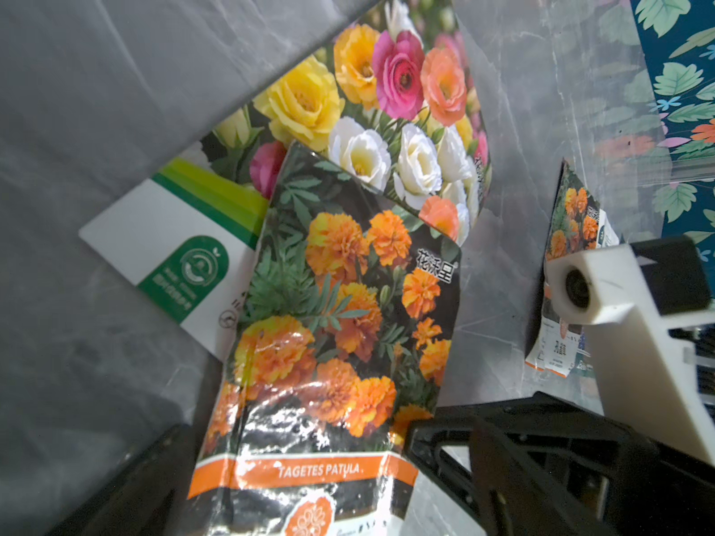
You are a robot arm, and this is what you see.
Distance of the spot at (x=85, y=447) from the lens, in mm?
77mm
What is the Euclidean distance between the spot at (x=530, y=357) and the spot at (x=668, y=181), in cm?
64.8cm
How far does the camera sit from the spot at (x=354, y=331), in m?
0.127m
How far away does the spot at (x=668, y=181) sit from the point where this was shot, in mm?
644mm
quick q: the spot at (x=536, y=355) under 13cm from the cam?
no
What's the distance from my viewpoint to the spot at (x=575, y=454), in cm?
12.6cm
